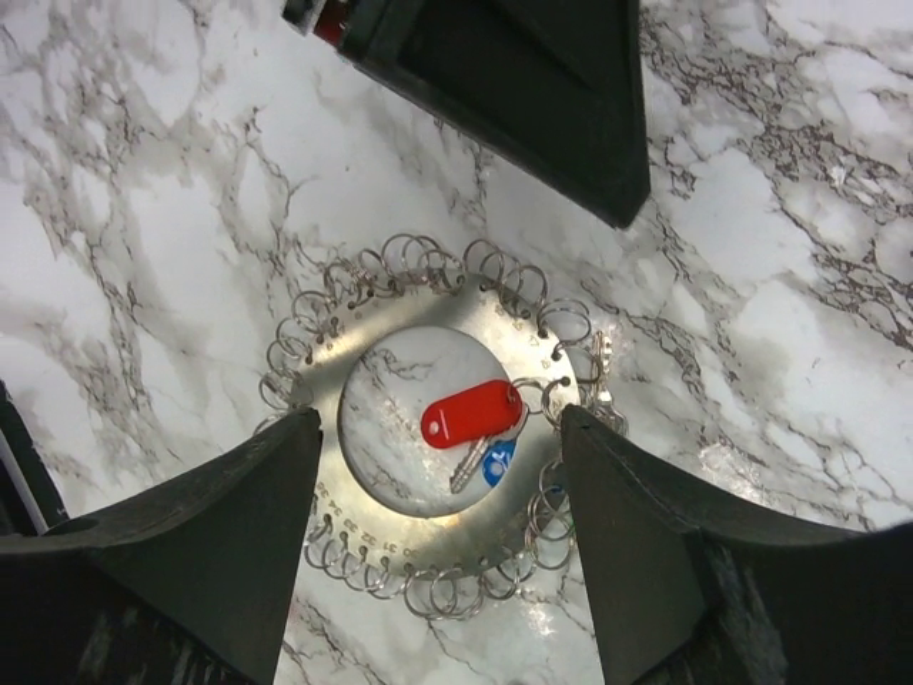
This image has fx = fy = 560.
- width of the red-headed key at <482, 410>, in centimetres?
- approx. 2.2 cm
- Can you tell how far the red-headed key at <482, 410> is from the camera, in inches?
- approx. 9.7 in
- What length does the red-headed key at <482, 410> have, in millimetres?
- approx. 48 mm
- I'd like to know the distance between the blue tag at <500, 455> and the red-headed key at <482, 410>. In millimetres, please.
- approx. 22 mm
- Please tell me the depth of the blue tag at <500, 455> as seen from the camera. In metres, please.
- approx. 0.247 m
